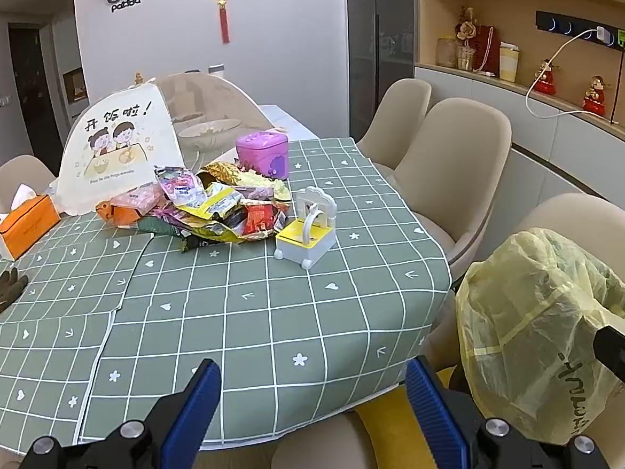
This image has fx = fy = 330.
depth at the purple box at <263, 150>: 53.2 centimetres
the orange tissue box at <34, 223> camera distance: 50.7 centimetres
